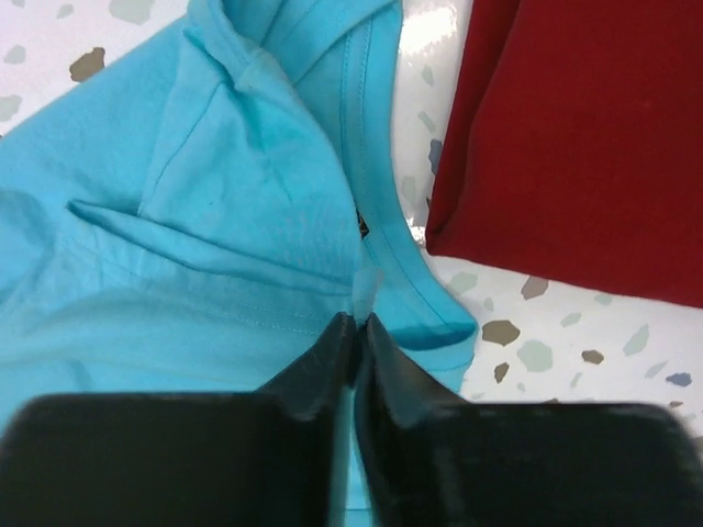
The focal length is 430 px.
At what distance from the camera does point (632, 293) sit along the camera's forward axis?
19.2 centimetres

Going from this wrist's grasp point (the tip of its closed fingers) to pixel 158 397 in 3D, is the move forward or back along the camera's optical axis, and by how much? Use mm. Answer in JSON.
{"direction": "back", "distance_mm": 115}

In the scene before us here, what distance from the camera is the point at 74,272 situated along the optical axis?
0.701ft

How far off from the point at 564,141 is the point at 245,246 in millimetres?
145

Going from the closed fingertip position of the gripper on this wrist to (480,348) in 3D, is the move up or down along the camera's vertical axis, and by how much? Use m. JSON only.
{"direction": "down", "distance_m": 0.026}

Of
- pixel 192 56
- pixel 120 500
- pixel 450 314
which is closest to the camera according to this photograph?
pixel 120 500

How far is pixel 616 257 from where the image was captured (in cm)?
17.8

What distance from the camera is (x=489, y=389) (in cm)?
25.3

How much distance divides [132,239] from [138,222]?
0.011m

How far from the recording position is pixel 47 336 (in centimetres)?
22.1

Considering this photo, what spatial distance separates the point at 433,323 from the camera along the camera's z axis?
0.230 m

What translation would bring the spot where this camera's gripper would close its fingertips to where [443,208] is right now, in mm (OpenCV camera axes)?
(39, -46, 47)

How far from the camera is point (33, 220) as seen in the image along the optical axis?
20.6 cm

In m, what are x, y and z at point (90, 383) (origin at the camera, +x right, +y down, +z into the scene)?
(-0.152, 0.064, 0.242)

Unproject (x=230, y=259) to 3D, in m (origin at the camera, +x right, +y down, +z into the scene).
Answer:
(-0.063, -0.005, 0.210)

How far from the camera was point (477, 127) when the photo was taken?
16.1 cm

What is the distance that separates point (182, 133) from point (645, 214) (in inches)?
7.62

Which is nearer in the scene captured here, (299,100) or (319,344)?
(319,344)

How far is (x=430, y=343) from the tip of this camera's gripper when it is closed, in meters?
0.092

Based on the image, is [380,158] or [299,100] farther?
[380,158]

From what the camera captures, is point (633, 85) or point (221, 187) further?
point (221, 187)

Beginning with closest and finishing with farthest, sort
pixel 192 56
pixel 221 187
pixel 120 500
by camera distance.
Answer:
pixel 120 500 < pixel 192 56 < pixel 221 187

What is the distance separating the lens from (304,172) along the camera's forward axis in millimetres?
193

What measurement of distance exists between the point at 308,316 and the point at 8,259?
151 millimetres

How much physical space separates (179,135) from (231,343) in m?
0.101

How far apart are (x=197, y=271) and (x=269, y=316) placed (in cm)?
4.2

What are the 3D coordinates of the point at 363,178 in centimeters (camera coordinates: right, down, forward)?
(0.1, -4.3, 20.3)
